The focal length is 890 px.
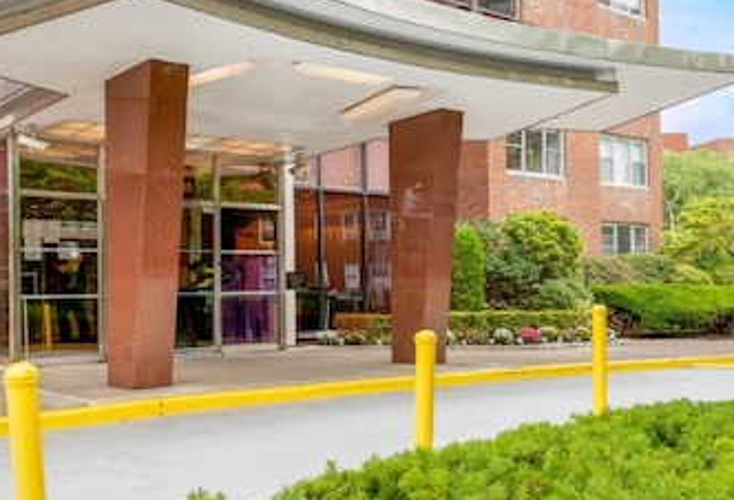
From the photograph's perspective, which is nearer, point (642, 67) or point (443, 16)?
point (443, 16)

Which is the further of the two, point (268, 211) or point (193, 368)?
point (268, 211)

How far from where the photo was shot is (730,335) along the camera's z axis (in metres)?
25.0

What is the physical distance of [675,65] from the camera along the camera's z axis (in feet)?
47.0

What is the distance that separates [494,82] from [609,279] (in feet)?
50.6

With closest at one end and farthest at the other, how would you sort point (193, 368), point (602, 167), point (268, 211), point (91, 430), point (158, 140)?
point (91, 430), point (158, 140), point (193, 368), point (268, 211), point (602, 167)

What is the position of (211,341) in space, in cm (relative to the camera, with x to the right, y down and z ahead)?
(-322, 189, 1809)

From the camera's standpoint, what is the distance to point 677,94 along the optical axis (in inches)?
638

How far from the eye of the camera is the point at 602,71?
1472cm

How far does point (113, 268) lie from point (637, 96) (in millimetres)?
9697

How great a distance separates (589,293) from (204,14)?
58.1ft

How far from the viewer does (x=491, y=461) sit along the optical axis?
4.10 meters

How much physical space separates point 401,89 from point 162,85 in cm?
418

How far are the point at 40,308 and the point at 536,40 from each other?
31.2 feet

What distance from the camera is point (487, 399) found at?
39.9 feet

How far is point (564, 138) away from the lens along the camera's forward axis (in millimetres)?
29459

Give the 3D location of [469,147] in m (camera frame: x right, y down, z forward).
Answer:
(2.95, -3.03, 26.96)

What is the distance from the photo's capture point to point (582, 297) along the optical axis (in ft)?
81.0

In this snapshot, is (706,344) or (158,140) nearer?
(158,140)

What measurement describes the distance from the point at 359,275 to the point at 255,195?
170 inches

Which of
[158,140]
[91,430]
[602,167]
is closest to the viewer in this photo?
[91,430]

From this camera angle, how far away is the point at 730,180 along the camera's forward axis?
8222cm

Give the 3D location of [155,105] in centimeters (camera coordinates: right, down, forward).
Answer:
(-274, -189, 1132)
